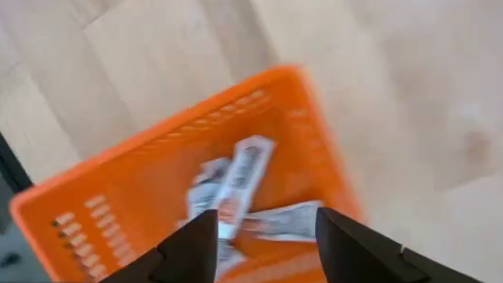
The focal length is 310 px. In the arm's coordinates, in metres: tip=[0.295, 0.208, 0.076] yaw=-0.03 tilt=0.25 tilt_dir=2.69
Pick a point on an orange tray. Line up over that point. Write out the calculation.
Orange tray: at (120, 218)
Spot straight below the gripper: (283, 166)
Error right in the picture ≈ -0.103 m
Error up in the picture ≈ -0.038 m
Picture right, in the arm's axes = (cos(yaw), sin(yaw)) = (cos(-0.03), sin(-0.03)) = (1.000, -0.030)
Picture up, in the arm's axes = (-sin(yaw), cos(yaw)) = (0.030, 1.000)
Move = error right × picture right + error up × picture up = -0.103 × (1.000, -0.030) + (-0.038) × (0.030, 1.000) = (-0.104, -0.035) m
Goal = tip + move = (0.295, 0.208) + (-0.104, -0.035) = (0.191, 0.173) m
Length of the move = √((-0.104)² + (-0.035)²) = 0.110 m
Lined up before moving (within 0.02 m)? 0.110 ≥ 0.02, so no
